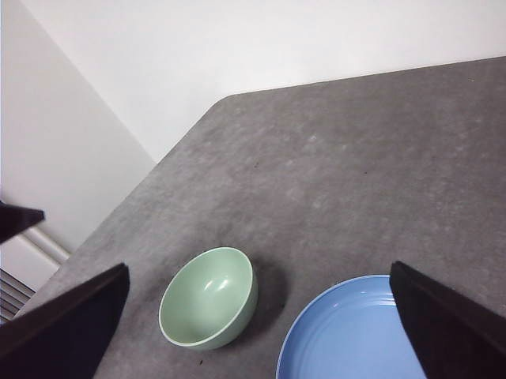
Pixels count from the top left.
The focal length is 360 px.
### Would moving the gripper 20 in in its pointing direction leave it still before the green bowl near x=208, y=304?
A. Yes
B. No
B. No

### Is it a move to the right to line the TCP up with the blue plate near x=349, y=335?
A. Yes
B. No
A. Yes

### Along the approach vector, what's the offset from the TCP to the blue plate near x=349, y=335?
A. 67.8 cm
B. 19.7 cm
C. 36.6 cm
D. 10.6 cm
B. 19.7 cm

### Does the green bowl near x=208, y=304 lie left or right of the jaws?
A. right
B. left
B. left

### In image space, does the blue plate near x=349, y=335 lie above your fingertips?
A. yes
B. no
B. no

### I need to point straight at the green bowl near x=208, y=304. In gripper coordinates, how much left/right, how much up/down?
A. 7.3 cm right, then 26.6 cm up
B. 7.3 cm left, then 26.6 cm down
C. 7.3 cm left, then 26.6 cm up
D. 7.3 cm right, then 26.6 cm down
B. 7.3 cm left, then 26.6 cm down

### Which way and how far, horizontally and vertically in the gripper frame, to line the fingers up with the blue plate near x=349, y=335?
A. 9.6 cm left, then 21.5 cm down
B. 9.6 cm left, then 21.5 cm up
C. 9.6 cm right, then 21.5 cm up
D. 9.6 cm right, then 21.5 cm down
D. 9.6 cm right, then 21.5 cm down

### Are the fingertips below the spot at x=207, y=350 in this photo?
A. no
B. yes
A. no

